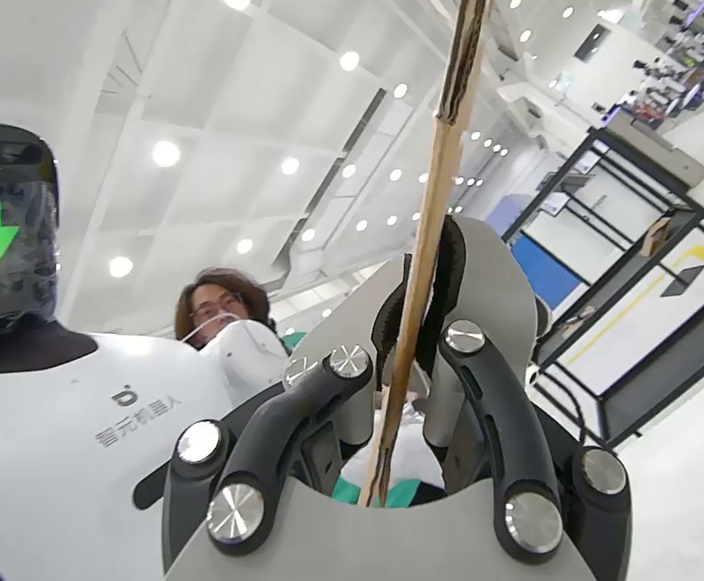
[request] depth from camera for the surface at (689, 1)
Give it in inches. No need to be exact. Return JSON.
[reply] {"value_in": 122}
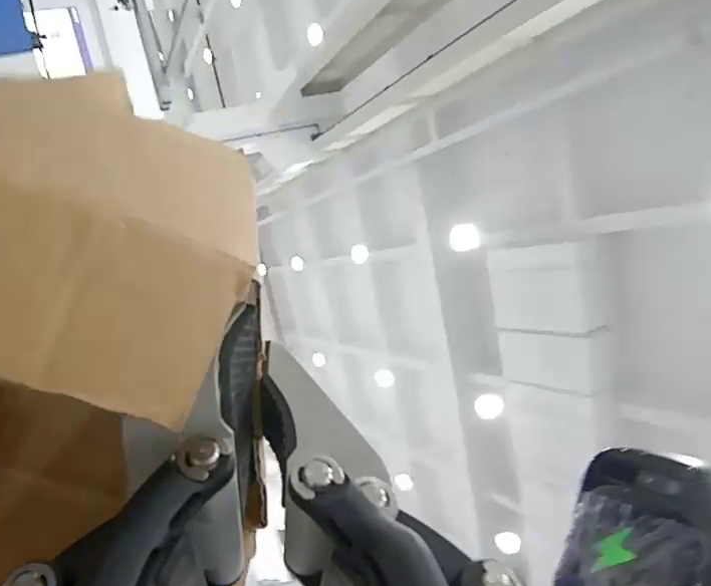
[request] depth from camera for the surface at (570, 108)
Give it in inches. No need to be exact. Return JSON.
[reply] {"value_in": 216}
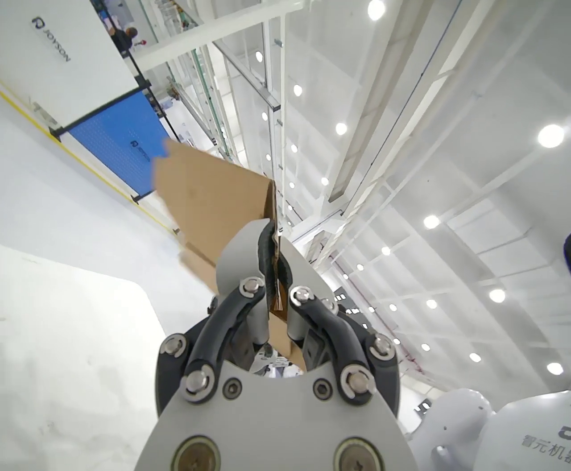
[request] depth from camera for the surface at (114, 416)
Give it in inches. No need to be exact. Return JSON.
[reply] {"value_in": 14}
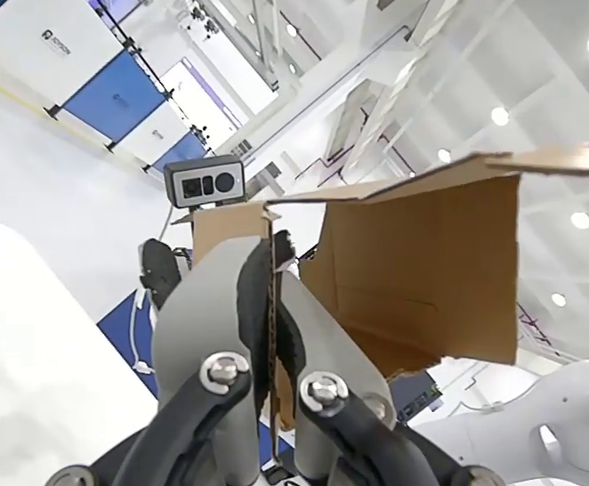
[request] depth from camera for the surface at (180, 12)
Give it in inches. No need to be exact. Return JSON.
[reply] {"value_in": 274}
